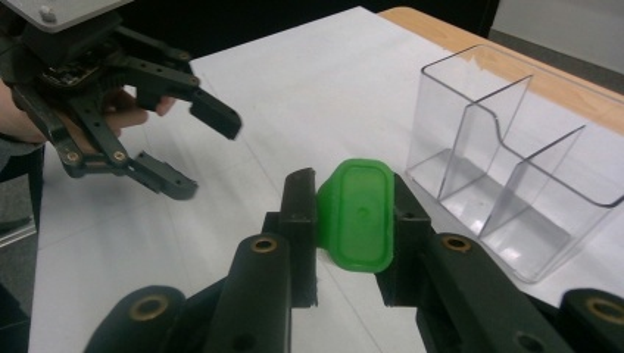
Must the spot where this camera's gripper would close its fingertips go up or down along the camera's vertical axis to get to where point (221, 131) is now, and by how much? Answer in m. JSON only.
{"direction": "up", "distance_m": 0.040}

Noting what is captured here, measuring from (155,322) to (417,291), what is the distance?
6.0 centimetres

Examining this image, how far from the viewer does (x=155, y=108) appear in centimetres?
24.5

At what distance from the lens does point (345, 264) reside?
7.7cm

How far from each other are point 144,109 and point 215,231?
0.364 ft

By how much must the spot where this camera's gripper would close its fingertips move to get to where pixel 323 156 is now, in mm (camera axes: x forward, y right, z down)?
(200, 2, -25)

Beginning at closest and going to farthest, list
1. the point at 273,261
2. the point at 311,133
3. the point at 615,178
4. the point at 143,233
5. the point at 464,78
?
1. the point at 273,261
2. the point at 615,178
3. the point at 464,78
4. the point at 143,233
5. the point at 311,133

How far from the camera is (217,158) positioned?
32.6 cm

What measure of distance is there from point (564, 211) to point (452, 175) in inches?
2.86

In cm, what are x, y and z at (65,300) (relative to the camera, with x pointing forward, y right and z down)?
(23.3, -18.1, 9.2)

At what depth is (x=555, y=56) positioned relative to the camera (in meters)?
1.515

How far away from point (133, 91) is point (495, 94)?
372 mm

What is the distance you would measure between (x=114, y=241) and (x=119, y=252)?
1.4 centimetres

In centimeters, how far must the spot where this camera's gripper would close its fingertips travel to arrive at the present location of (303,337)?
13.0

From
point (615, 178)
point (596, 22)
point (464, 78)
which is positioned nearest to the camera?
point (615, 178)

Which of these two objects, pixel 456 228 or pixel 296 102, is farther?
pixel 296 102

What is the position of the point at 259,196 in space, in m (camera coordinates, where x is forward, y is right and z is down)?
(0.285, -0.046, 0.018)

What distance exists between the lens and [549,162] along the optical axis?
0.201 meters

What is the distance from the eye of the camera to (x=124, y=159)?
0.615 ft

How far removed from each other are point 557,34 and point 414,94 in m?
1.617

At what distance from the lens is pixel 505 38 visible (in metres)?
1.694

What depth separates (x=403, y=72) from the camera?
400 millimetres

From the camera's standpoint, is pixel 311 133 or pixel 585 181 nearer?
pixel 585 181

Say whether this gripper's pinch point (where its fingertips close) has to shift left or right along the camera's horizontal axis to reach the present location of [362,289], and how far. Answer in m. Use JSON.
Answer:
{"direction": "right", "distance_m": 0.026}

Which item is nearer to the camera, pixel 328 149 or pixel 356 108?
pixel 328 149

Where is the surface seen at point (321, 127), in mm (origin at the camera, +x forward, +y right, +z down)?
(343, 11, -52)

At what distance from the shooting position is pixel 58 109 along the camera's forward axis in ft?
0.626
